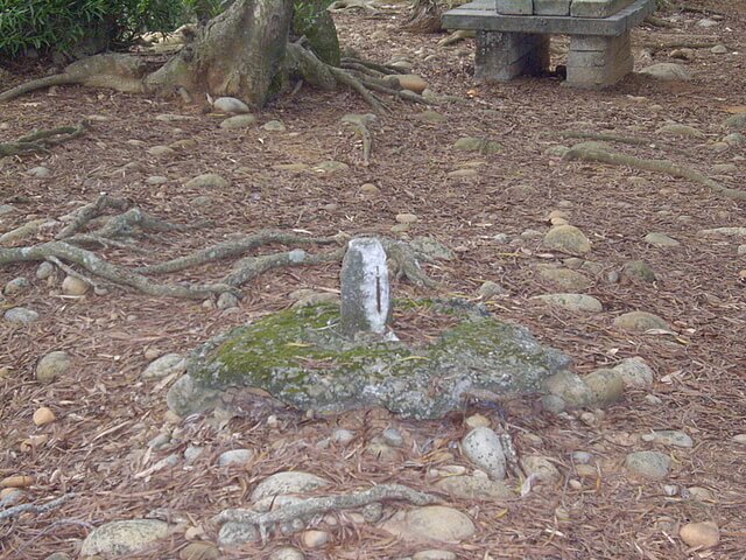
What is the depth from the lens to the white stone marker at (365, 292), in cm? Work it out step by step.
Opposite edges: (365, 237), (365, 332)
True span parallel to the image plane: about 30.3 cm
Span in pixels = 332 - 237 = 95 px
Focal length: about 990 px
Distance = focal length * true span / span in pixels = 990 * 30.3 / 95 = 315.8 cm
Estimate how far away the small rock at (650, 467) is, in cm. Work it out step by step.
Opposite edges: (624, 462), (671, 467)
True span parallel to the image plane: about 13.7 cm
Span in pixels = sqrt((671 - 624)^2 + (467 - 462)^2) = 47 px
Distance = focal length * true span / span in pixels = 990 * 13.7 / 47 = 288.6 cm
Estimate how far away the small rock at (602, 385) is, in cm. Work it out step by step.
Opposite edges: (591, 397), (625, 383)
True span parallel to the image plane: about 12.1 cm
Span in pixels = sqrt((625 - 591)^2 + (397 - 383)^2) = 37 px
Distance = focal length * true span / span in pixels = 990 * 12.1 / 37 = 323.8 cm
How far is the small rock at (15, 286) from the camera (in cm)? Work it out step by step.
Opposite edges: (3, 292), (29, 279)
True span parallel to the image plane: about 12.0 cm
Span in pixels = sqrt((29 - 3)^2 + (292 - 279)^2) = 29 px
Distance = focal length * true span / span in pixels = 990 * 12.0 / 29 = 409.7 cm
